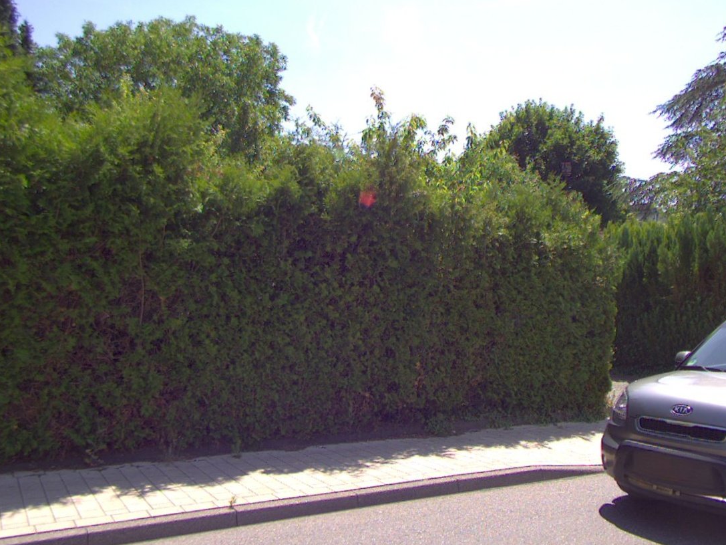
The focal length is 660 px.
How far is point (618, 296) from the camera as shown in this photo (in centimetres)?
1504

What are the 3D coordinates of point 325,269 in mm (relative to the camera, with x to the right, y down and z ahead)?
(-406, -25, 7068)

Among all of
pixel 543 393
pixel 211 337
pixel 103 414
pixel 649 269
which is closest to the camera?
pixel 103 414

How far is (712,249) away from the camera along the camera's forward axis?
13.6 m

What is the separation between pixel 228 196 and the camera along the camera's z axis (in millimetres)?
6287

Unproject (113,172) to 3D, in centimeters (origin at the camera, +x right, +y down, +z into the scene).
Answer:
(-225, -86, 592)

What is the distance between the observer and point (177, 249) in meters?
6.11

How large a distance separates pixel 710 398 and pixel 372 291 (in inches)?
140

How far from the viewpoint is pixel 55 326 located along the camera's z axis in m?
5.76

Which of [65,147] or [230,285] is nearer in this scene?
[65,147]

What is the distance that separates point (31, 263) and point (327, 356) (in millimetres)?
3019

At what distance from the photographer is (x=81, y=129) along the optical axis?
5.68m

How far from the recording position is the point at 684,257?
47.4 feet

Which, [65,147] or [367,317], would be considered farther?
[367,317]

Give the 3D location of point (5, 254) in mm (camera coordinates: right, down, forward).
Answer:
(-2930, -142, 5310)

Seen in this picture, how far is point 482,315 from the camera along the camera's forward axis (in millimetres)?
8216

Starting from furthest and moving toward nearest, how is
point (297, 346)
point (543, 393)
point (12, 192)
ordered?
point (543, 393)
point (297, 346)
point (12, 192)

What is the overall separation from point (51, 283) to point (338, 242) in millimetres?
2892

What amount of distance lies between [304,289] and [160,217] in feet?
5.29

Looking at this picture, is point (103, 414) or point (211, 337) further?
point (211, 337)

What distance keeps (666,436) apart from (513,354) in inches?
133

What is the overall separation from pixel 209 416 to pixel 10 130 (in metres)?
3.00

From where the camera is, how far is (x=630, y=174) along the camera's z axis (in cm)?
2968
